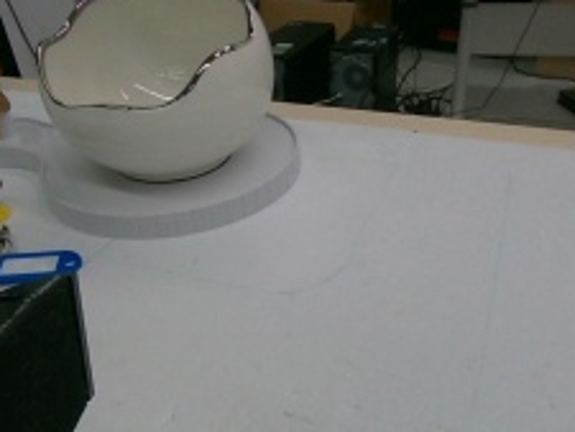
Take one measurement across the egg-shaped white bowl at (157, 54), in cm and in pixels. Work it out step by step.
Physical size ≈ 12.4 cm
Edges: (47, 108), (270, 52)
Size in pixels = √((270 - 47)² + (108 - 52)²) = 230 px
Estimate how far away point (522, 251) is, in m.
0.28
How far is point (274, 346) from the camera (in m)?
0.24
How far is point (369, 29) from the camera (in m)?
1.80
